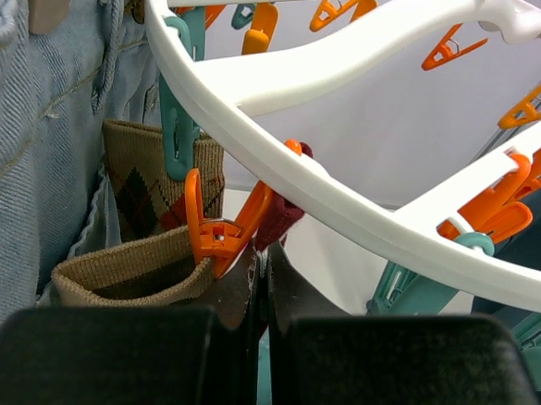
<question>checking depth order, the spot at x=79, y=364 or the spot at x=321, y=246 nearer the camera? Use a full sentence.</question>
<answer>Of the spot at x=79, y=364 and the spot at x=321, y=246, the shallower in depth is the spot at x=79, y=364.</answer>
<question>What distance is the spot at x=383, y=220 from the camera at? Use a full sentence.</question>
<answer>The distance from the camera to the spot at x=383, y=220 is 0.106 metres.</answer>
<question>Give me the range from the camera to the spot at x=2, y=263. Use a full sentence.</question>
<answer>The z-distance from the camera to the spot at x=2, y=263 is 0.104 metres.</answer>
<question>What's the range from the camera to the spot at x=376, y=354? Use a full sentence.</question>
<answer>From where the picture was taken, the spot at x=376, y=354 is about 0.031 metres away.</answer>
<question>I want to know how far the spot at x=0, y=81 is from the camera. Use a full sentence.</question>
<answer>The spot at x=0, y=81 lies at roughly 0.082 metres from the camera.</answer>
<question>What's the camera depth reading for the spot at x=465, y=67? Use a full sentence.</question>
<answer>The spot at x=465, y=67 has a depth from the camera of 0.736 metres.</answer>
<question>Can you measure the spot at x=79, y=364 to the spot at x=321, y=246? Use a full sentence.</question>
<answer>The spot at x=79, y=364 and the spot at x=321, y=246 sit about 0.755 metres from each other.</answer>
